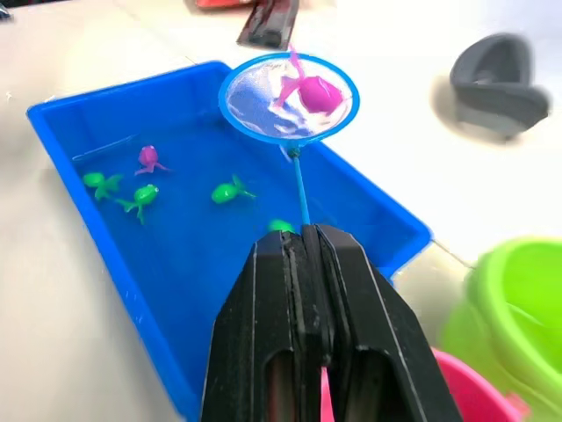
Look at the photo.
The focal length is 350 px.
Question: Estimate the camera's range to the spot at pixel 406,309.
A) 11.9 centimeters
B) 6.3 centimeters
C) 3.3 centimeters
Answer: B) 6.3 centimeters

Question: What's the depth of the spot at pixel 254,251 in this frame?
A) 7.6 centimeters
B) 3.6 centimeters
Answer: A) 7.6 centimeters

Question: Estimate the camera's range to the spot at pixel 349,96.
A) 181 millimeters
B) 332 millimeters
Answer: A) 181 millimeters

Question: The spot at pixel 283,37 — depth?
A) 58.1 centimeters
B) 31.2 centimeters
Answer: A) 58.1 centimeters

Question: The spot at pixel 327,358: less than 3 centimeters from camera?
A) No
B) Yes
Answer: A) No

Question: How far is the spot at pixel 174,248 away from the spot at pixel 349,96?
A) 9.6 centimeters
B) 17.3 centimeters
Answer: B) 17.3 centimeters

